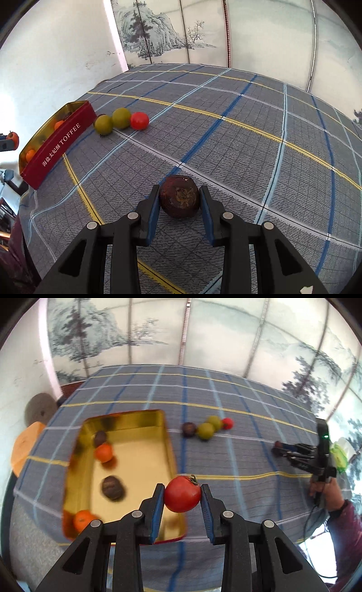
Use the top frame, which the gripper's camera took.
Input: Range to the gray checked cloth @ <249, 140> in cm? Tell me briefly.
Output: That's 17.3 centimeters.
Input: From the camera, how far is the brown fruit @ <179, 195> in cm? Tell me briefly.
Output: Maybe 10.1 centimeters.
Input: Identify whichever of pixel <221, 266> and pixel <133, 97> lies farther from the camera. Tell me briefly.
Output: Farther: pixel <133, 97>
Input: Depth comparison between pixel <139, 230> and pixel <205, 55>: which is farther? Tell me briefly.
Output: It would be pixel <205, 55>.
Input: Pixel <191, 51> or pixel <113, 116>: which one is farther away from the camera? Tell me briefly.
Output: Pixel <191, 51> lies farther out.
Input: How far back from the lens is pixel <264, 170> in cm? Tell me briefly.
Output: The camera is 13.9 centimeters from pixel <264, 170>.
